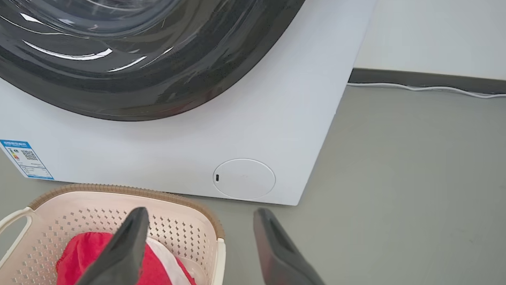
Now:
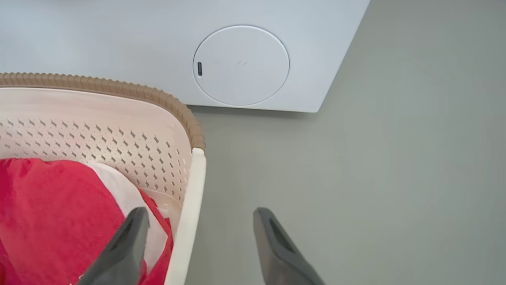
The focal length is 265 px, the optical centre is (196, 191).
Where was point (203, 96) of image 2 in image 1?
[219, 193]
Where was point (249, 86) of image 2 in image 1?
[249, 189]
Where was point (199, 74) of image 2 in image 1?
[217, 180]
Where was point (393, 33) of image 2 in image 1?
[362, 145]
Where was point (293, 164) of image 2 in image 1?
hidden
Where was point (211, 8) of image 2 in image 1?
[223, 148]
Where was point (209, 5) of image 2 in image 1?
[222, 147]
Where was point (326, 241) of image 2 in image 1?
out of view
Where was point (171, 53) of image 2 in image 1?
[197, 168]
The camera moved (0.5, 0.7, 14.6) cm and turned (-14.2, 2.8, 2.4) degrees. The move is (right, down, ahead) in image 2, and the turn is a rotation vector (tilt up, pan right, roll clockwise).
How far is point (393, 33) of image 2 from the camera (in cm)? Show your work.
Match in image 1: (362, 145)
Lens distortion: too large to triangulate
Estimated depth: about 49.8 cm
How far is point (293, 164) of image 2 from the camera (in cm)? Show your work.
Match in image 1: hidden, so can't triangulate
Estimated depth: about 37.2 cm
